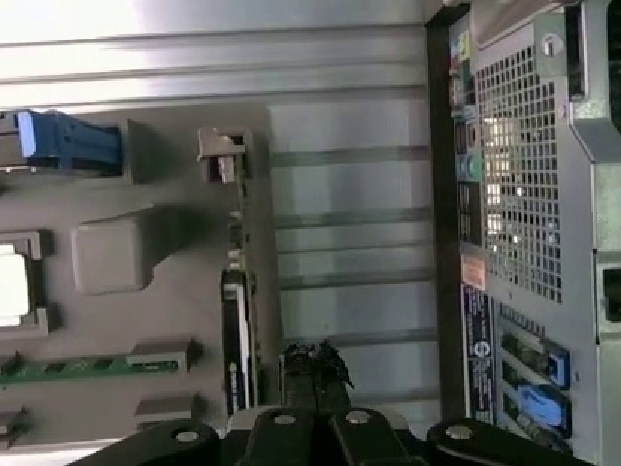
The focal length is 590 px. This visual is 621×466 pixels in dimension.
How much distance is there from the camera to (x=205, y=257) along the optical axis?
0.37m

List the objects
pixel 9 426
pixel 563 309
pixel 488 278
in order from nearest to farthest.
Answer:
1. pixel 563 309
2. pixel 488 278
3. pixel 9 426

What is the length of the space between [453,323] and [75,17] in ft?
1.01

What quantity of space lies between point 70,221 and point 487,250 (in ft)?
0.82

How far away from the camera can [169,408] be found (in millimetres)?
362

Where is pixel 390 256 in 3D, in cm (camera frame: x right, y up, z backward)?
(5.2, -1.5, -38.6)

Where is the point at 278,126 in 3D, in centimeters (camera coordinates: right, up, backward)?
(-2.1, 6.9, -37.3)

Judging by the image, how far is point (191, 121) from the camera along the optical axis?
36.5 cm

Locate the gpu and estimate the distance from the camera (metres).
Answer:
(236, 338), 0.302 metres

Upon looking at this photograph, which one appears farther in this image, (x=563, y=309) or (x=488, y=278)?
(x=488, y=278)

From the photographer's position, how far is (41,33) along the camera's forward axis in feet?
1.17

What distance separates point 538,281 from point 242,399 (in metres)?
0.16

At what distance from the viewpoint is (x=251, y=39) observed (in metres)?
0.37

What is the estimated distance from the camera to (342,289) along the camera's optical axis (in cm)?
38.6

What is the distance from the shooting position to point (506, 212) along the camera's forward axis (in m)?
0.30

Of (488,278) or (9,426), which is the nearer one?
(488,278)

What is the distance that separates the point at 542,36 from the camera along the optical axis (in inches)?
8.92

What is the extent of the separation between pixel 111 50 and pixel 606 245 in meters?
0.30
